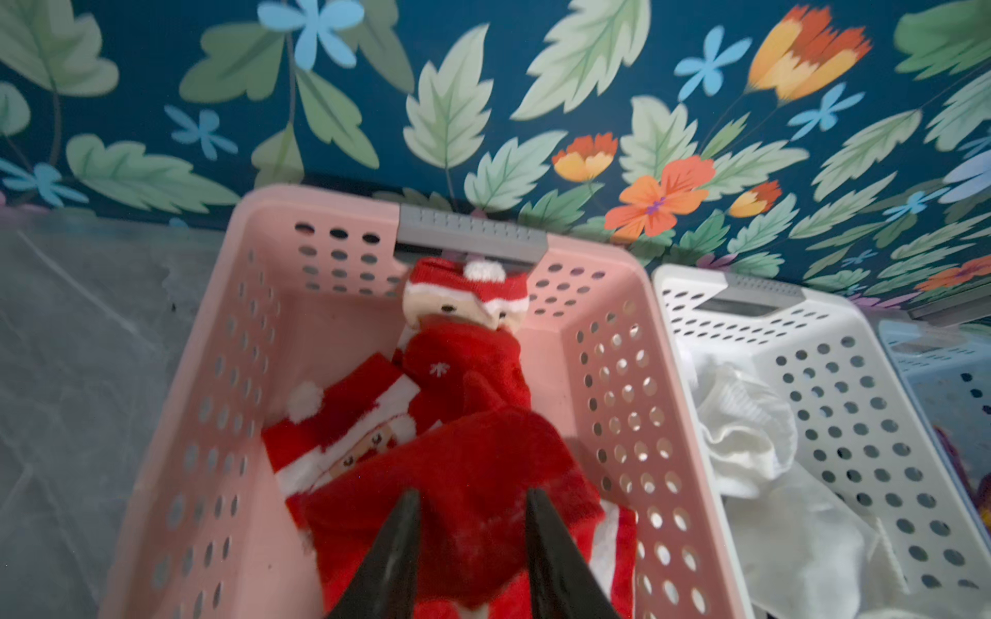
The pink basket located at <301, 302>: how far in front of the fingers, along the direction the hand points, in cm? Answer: The approach depth from the fingertips to the pink basket located at <301, 302> is about 12.5cm.
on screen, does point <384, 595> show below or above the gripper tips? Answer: In the 2D image, point <384, 595> is below the gripper tips.
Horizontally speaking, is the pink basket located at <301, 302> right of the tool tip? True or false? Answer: false
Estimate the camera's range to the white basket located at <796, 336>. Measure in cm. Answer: The distance from the camera to the white basket located at <796, 336> is 29.7cm.
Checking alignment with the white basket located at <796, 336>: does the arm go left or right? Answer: The white basket located at <796, 336> lies to the gripper's right.
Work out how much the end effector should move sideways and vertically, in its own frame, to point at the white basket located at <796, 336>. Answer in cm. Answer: To line the gripper up with the white basket located at <796, 336> in its own frame, it should move 27.4cm to the right and 6.4cm down.
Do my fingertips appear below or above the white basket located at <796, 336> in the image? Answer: In the image, the fingertips are below the white basket located at <796, 336>.
